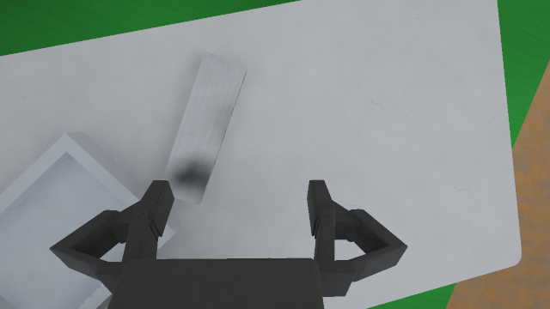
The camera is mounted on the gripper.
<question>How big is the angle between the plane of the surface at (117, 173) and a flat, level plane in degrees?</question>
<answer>approximately 89°</answer>
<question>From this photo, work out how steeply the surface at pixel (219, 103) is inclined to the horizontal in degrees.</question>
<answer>approximately 0°</answer>
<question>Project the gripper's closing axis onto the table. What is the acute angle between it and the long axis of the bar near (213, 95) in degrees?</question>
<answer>approximately 70°</answer>
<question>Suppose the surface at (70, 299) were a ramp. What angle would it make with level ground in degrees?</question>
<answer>approximately 0°</answer>
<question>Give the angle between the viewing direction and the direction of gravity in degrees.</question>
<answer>approximately 9°</answer>
